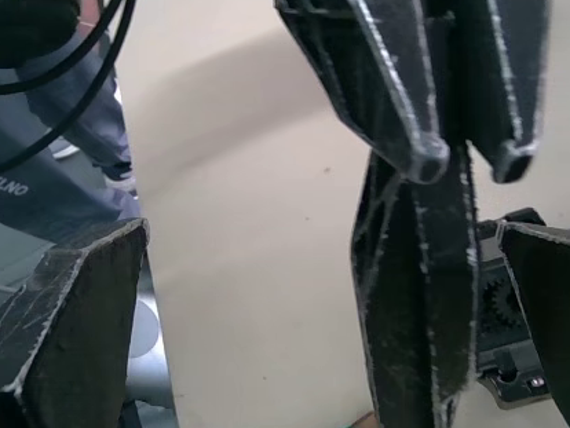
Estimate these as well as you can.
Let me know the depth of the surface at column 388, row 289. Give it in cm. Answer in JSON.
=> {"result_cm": 7.5}
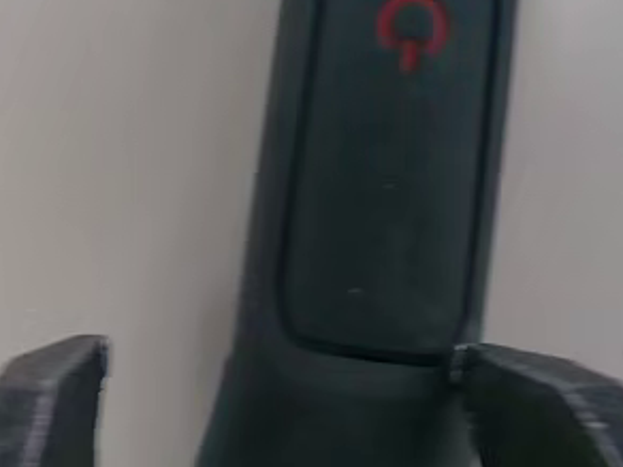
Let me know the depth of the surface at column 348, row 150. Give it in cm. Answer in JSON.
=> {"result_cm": 9.6}
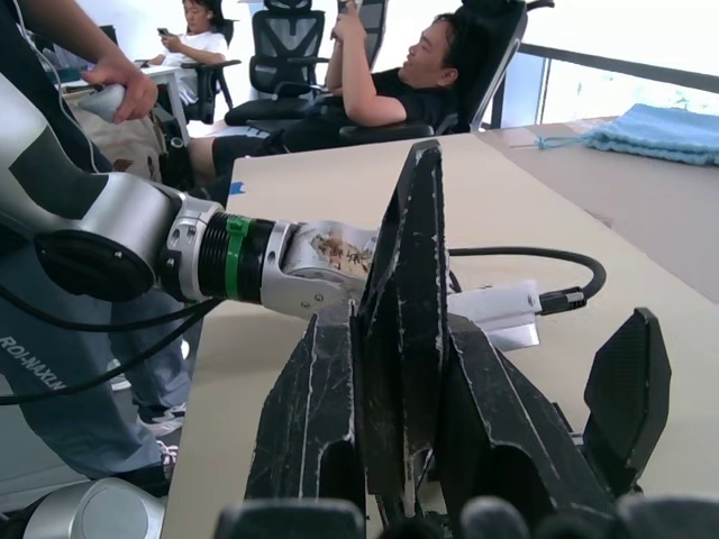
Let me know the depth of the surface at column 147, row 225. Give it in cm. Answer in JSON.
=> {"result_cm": 26.5}
